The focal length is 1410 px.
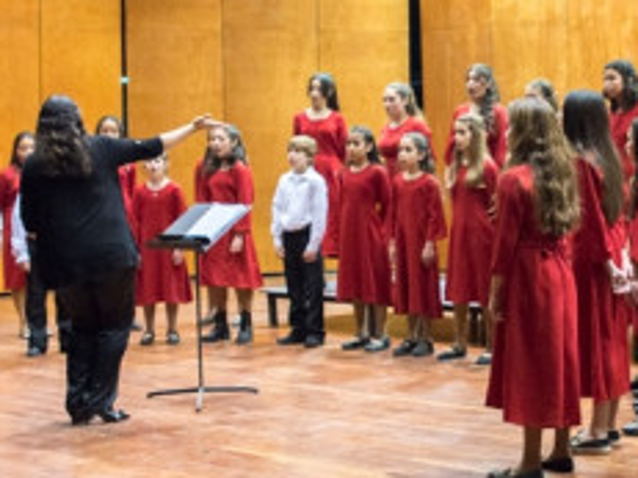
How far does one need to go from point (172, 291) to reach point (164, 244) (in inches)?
93.5

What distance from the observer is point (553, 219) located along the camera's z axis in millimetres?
4628

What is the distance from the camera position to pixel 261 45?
12.4 m

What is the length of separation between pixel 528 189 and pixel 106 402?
8.29ft

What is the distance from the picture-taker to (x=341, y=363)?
7.86 metres

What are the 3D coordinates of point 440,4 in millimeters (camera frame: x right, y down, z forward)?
(1071, -2076, 12408)

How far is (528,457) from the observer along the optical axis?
4.89 m

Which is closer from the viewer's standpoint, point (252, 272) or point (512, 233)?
point (512, 233)

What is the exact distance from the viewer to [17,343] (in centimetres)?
913

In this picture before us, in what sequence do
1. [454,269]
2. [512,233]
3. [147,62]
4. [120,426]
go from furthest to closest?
[147,62] > [454,269] > [120,426] > [512,233]

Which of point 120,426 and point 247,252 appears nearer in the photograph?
point 120,426

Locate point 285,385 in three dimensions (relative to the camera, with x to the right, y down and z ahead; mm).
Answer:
(-160, 734, 7159)

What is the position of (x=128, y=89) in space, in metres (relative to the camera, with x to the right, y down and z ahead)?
(-1.58, -1.25, 12.14)

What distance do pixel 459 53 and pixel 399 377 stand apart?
5.48 m

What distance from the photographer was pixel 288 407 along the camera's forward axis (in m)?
6.54

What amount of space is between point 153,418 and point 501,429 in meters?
1.58

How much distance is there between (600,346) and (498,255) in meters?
0.62

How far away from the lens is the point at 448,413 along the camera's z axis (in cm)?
628

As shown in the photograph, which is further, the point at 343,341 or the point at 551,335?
the point at 343,341

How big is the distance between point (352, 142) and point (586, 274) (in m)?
3.59

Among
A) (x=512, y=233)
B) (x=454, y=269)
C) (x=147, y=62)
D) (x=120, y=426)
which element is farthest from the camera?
(x=147, y=62)

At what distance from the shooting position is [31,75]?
11.5 meters

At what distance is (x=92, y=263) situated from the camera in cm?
610
